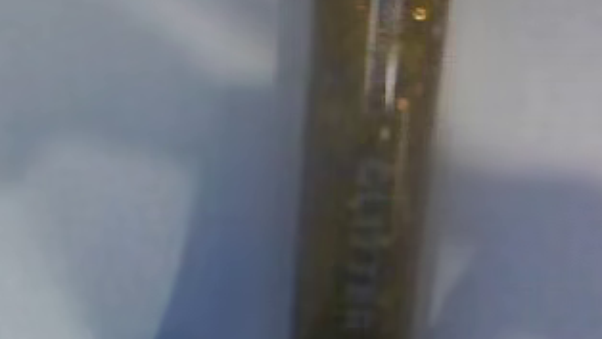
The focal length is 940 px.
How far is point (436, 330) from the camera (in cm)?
11.7
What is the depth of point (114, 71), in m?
0.104
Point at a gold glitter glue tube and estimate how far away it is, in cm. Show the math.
Pixel: (369, 159)
Edge pixels: (302, 197), (424, 205)
Apparent span = √((424 − 302)² + (205 − 197)²) = 122 px
Physical span ≈ 1.3 cm
Depth = focal length × physical span ÷ apparent span = 940 × 1.3 ÷ 122 = 10.0 cm
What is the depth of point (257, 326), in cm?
11.6
